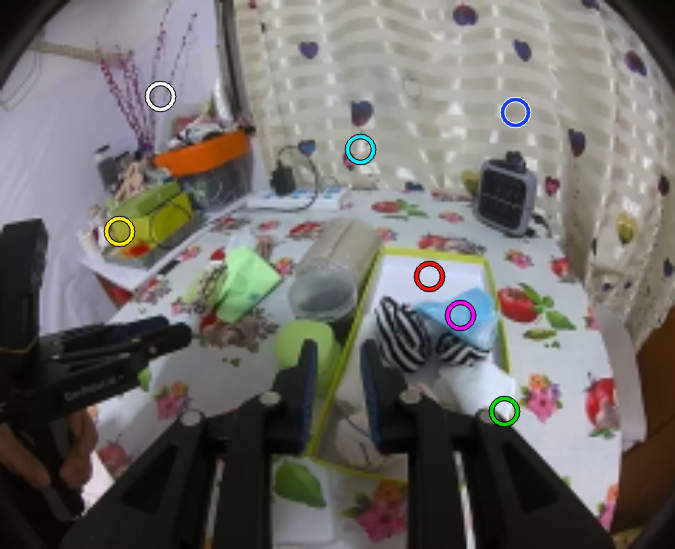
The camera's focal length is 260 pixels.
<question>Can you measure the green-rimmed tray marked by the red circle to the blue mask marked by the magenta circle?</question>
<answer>approx 14.3 cm</answer>
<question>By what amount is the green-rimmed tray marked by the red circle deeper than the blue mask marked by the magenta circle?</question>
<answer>Around 13.7 cm deeper.</answer>
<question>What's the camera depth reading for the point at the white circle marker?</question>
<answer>Its depth is about 55.9 cm.</answer>
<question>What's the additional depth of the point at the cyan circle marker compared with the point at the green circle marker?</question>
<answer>My estimate is 41.6 cm.</answer>
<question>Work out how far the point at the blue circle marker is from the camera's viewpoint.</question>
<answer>Somewhere near 36.0 cm.</answer>
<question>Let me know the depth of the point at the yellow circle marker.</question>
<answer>55.9 cm from the camera.</answer>
